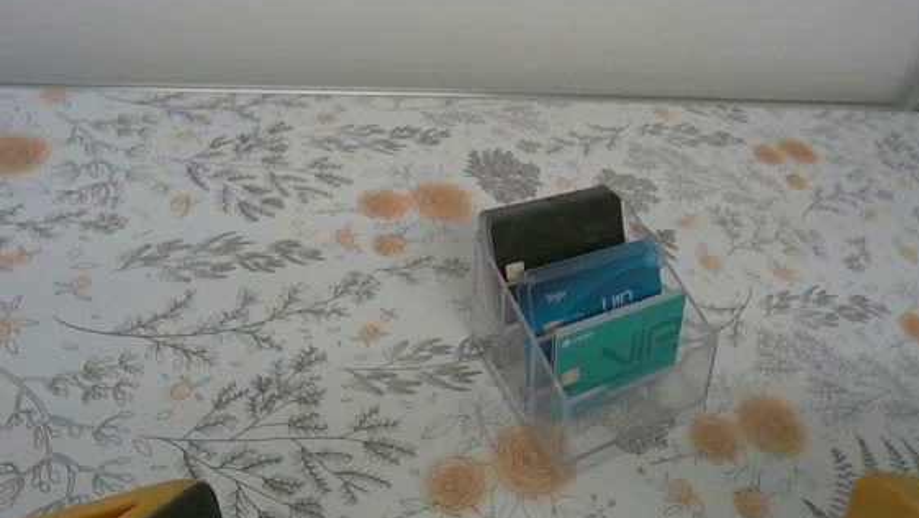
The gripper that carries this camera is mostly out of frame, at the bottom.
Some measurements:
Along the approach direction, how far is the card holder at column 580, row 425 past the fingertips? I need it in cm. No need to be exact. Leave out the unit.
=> 19
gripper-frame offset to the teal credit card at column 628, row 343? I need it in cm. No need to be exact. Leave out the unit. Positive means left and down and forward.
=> (-5, 11, 22)
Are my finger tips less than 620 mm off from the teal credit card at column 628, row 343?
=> Yes.
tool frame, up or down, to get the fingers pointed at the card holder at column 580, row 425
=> down
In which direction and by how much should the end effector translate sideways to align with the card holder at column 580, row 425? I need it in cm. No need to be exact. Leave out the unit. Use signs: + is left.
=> -3
